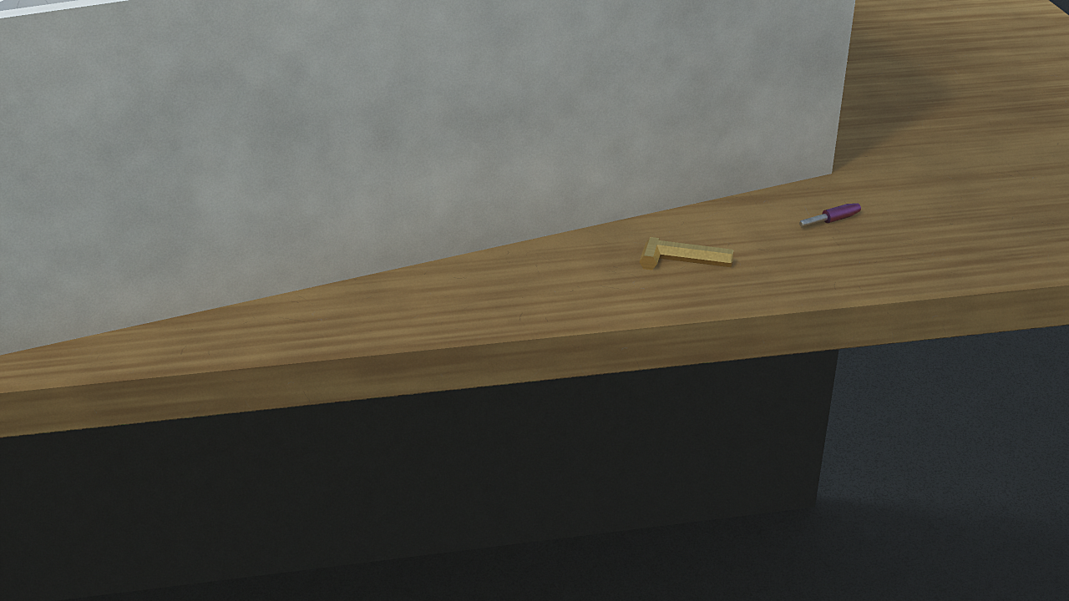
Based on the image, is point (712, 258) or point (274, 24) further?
point (712, 258)

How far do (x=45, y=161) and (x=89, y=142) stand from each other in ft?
0.071

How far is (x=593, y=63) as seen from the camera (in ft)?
2.416

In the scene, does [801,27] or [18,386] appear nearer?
[18,386]

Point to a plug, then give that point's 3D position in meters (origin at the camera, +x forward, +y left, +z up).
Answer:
[833, 214], at (0.791, -0.170, 0.049)

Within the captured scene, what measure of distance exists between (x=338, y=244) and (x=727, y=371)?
95.8 cm

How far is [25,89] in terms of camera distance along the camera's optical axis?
62.3 centimetres

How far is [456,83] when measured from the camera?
70.9cm

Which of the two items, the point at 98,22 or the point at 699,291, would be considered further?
the point at 699,291

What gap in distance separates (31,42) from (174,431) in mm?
967

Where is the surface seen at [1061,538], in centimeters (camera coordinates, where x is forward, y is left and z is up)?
(172.3, -65.4, -29.6)

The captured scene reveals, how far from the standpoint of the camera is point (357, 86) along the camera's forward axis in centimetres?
68.8

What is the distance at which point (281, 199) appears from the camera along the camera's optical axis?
0.703 metres

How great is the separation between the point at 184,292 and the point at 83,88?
0.401 feet

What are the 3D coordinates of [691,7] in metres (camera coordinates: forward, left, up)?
(0.743, -0.084, 0.157)

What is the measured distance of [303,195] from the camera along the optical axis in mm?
707

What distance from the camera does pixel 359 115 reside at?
27.42 inches

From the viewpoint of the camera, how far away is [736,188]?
82.1cm
